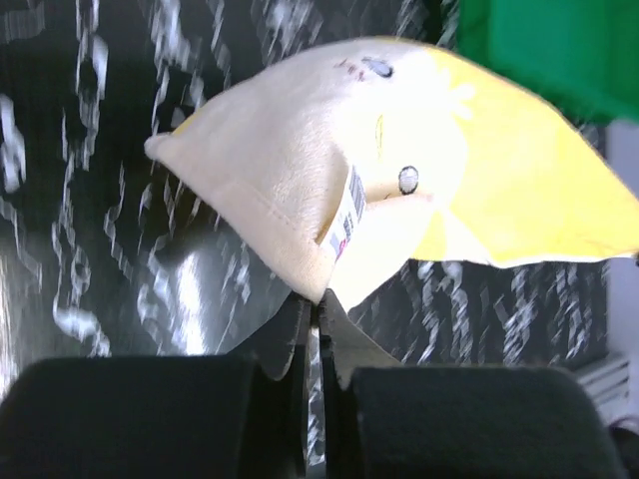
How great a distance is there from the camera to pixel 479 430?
30 millimetres

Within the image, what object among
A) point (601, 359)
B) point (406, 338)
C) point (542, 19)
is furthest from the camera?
point (601, 359)

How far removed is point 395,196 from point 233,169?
2.95 inches

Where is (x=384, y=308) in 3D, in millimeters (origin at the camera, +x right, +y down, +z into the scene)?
(69, 71, 422)

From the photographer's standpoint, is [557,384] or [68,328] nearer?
[557,384]

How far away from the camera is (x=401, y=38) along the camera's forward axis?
1.359 feet

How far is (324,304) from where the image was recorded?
11.7cm

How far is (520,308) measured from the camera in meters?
0.545

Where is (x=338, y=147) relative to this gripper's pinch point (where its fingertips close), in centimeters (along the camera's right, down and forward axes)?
(0.9, -5.8, 0.8)

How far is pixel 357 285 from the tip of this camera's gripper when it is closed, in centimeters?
3.9

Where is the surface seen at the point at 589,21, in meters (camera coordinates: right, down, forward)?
(0.417, -0.345, 0.598)

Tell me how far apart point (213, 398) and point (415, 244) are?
6.76 inches

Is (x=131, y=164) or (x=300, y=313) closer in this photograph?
(x=300, y=313)

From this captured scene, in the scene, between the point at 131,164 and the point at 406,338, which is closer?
the point at 131,164

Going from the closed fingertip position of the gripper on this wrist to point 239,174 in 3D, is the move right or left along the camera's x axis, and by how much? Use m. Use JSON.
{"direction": "left", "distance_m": 0.030}

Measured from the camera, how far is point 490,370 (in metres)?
0.033

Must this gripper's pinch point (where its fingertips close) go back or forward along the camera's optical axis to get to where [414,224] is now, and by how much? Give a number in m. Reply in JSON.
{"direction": "forward", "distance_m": 0.039}

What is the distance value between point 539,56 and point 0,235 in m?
0.645

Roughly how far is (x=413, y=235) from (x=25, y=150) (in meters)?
0.260

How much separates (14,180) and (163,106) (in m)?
0.113

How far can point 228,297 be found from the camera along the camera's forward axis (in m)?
0.333

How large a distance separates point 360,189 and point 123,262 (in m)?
0.212

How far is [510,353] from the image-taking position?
540 mm

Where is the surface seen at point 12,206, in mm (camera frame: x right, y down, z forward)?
(-206, -25, 257)

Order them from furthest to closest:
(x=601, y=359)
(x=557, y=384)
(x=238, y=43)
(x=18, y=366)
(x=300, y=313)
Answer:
(x=601, y=359) → (x=238, y=43) → (x=18, y=366) → (x=300, y=313) → (x=557, y=384)

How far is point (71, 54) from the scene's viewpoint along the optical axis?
0.268 m

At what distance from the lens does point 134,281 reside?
0.971ft
